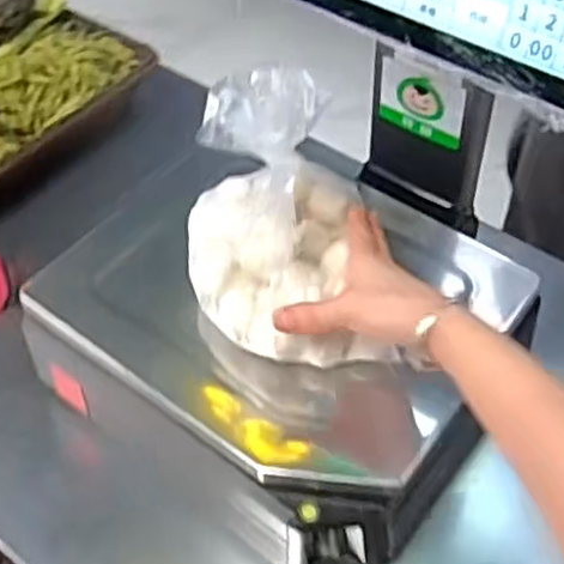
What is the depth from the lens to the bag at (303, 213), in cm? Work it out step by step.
Edge pixels: (235, 74), (326, 368)
Actual span across the view ≈ 23.2 cm
Apparent span = √((326 − 235)² + (368 − 74)²) = 308 px
Focal length ≈ 810 px
Depth = focal length × actual span / apparent span = 810 × 23.2 / 308 = 61.0 cm
